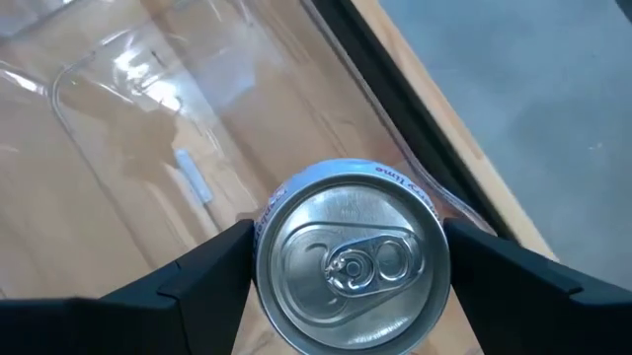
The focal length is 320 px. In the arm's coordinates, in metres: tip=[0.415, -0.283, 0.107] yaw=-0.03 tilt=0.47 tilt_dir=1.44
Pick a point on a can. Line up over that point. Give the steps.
Can: pixel (352, 254)
Going straight down, the gripper lands at: (353, 232)
Error right in the picture ≈ -0.003 m
Error up in the picture ≈ -0.005 m
Picture right, in the arm's axes = (cos(yaw), sin(yaw)) = (cos(-0.03), sin(-0.03)) = (1.000, -0.030)
Picture up, in the arm's axes = (-sin(yaw), cos(yaw)) = (0.030, 1.000)
Move = error right · picture right + error up · picture up = -0.003 · (1.000, -0.030) + (-0.005) · (0.030, 1.000) = (-0.003, -0.005) m
New position = tip + move = (0.415, -0.283) + (-0.003, -0.005) = (0.412, -0.288) m
Distance to move = √((-0.003)² + (-0.005)²) = 0.006 m
Already lined up (within 0.02 m)? 0.006 < 0.02, so yes
